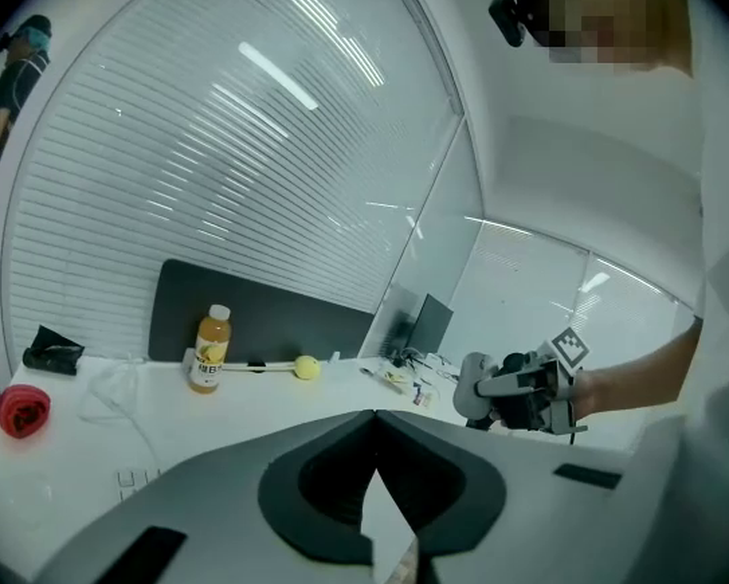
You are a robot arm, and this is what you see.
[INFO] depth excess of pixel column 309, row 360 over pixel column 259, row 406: 211 millimetres
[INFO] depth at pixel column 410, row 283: 1139 millimetres
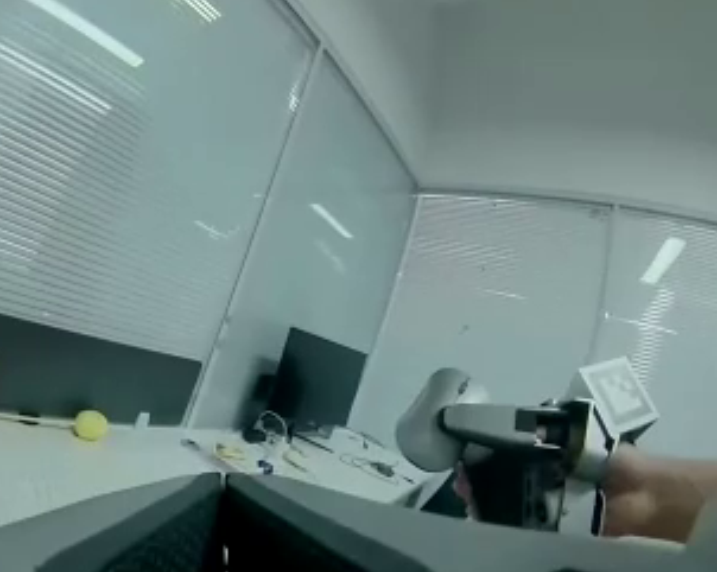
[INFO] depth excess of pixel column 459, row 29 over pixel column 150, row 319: 1718 millimetres
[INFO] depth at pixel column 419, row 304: 2178 millimetres
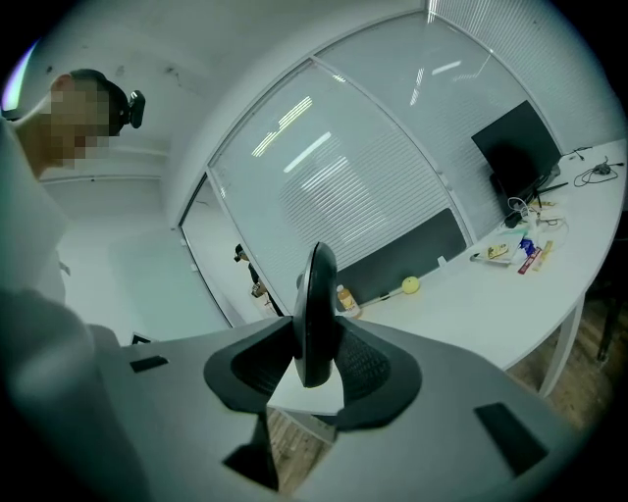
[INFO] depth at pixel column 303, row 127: 737 millimetres
